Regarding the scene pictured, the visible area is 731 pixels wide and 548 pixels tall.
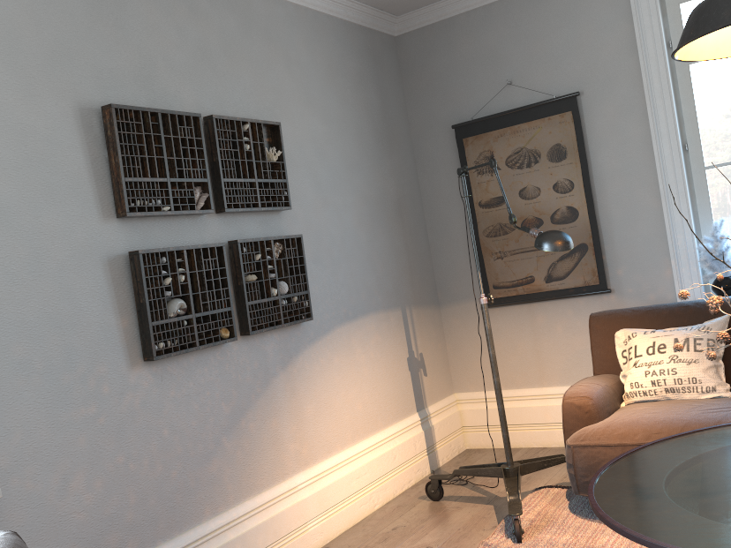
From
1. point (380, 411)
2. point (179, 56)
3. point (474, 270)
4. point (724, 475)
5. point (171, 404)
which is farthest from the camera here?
point (474, 270)

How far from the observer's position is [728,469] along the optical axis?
2239 millimetres

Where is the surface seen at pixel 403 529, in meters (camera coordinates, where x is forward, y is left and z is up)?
(3.63, -0.18, -1.20)

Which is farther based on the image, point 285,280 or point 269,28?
point 269,28

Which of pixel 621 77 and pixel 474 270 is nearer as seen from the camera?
pixel 621 77

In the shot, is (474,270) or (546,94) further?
(474,270)

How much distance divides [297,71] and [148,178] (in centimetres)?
132

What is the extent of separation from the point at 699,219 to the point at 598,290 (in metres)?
0.65

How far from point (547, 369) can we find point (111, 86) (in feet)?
9.64

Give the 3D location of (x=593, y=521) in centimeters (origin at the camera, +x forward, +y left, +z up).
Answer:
(327, -96, -105)

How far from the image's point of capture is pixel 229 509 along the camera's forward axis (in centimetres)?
318

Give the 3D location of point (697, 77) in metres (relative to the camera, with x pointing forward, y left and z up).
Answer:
(4.13, -1.74, 1.03)

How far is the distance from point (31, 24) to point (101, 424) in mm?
1408

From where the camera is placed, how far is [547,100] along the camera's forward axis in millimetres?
4461

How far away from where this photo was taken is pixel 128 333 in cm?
288

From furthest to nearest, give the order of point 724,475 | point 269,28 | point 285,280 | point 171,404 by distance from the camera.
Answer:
point 269,28
point 285,280
point 171,404
point 724,475

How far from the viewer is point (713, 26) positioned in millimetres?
1946

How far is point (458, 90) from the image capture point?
4.79 m

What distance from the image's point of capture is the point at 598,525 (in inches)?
127

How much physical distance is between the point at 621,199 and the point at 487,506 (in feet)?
6.03

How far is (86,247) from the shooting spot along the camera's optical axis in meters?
2.78

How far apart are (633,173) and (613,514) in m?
2.67

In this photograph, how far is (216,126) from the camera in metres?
3.36
